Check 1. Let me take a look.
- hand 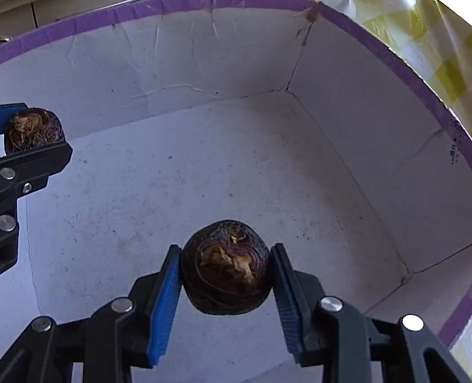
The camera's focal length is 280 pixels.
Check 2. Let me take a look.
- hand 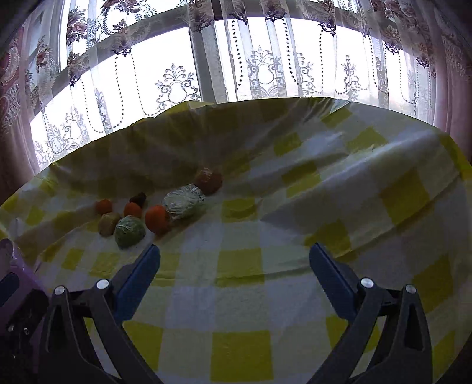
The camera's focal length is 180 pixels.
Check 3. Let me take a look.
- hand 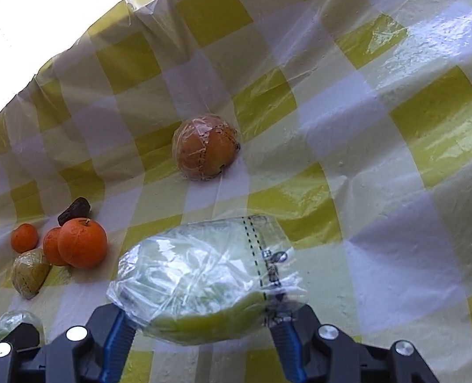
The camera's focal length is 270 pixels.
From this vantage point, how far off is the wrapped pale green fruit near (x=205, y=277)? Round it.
around 8 cm
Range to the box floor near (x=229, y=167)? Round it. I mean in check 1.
around 24 cm
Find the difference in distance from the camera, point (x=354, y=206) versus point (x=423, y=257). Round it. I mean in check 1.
around 4 cm
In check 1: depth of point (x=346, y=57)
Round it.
around 21 cm
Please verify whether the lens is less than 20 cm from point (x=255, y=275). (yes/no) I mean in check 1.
yes
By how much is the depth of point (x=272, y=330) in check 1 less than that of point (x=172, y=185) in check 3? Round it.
7 cm
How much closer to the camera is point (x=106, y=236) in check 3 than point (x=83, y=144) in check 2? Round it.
19 cm
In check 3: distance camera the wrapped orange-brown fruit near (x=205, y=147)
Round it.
around 22 cm
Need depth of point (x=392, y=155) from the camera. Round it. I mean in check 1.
around 21 cm
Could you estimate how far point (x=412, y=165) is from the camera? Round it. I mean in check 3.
around 12 cm
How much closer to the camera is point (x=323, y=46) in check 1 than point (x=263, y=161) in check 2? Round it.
11 cm
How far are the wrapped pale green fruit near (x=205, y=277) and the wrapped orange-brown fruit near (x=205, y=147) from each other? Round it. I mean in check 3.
around 15 cm
